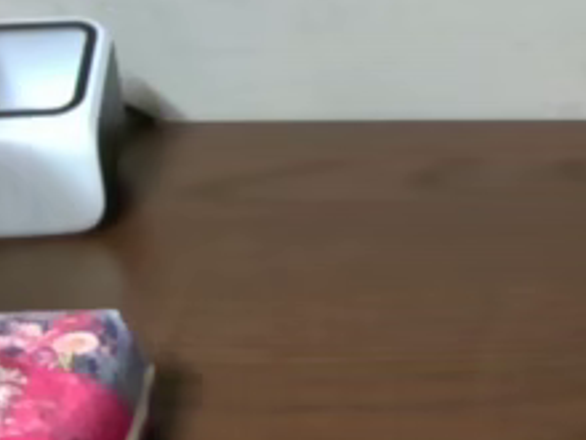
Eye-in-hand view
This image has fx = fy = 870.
Looking through the camera, point (x=238, y=33) is about 60.2 cm away.
Of point (x=464, y=156) and point (x=552, y=305), the one farther from the camera is point (x=464, y=156).
Looking at point (x=187, y=233) and point (x=582, y=313), the one further back is point (x=187, y=233).
Measured from the camera, point (x=462, y=212) is 49.1 cm away.
The distance from the camera to point (x=110, y=209) is 52.9 cm.
The 3D distance between point (x=464, y=156) and point (x=462, y=212) comes to 7.5 cm.
The distance from point (x=552, y=305) to point (x=187, y=233) is 20.8 cm.
